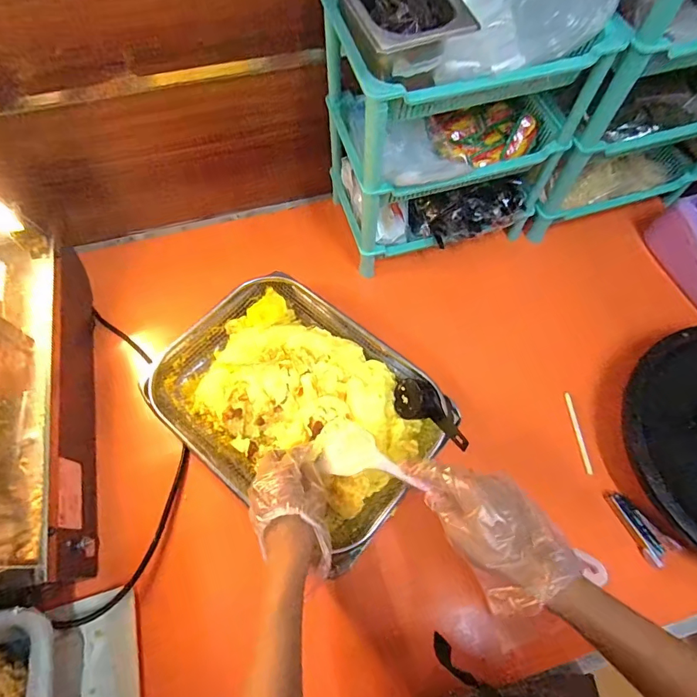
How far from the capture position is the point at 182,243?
823 millimetres

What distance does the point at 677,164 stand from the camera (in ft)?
2.43

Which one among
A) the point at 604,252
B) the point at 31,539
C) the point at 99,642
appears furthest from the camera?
the point at 604,252

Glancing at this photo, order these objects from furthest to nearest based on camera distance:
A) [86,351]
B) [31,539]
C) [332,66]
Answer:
[86,351], [332,66], [31,539]

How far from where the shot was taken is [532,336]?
942 mm

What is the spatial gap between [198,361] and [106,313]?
244 mm

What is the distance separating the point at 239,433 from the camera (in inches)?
24.20

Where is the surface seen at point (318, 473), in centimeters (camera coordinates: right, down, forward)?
(-3.6, 15.4, 53.8)

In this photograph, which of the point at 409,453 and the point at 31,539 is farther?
the point at 409,453

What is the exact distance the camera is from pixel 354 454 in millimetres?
529

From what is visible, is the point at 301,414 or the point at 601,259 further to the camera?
the point at 601,259

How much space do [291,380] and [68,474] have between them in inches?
11.47

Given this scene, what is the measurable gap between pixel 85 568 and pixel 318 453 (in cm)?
31.3

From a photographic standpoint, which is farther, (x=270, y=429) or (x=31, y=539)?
(x=270, y=429)

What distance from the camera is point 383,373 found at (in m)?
0.61

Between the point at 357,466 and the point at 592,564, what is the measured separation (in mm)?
250

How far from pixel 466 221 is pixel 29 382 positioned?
645mm

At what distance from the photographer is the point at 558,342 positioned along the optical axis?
0.92m

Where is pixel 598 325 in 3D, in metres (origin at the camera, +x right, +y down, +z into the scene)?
(0.489, -0.045, 0.855)

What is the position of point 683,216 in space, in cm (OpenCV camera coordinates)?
(55.0, -21.7, 71.9)

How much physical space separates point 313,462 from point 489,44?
0.54 m

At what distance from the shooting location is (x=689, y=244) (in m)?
0.71

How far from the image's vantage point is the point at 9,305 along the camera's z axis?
23.08 inches
